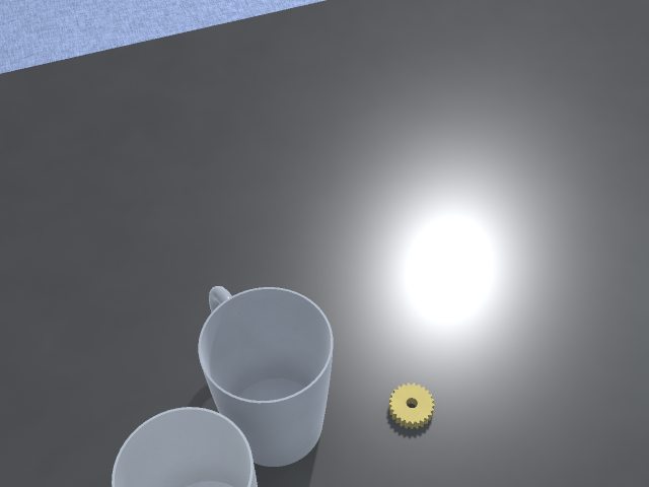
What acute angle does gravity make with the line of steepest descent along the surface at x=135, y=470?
1°.

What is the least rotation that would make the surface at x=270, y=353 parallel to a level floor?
85°.

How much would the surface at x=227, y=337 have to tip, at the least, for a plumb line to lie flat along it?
4°.

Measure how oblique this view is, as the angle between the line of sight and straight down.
39°.

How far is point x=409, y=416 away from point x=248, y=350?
128 mm.

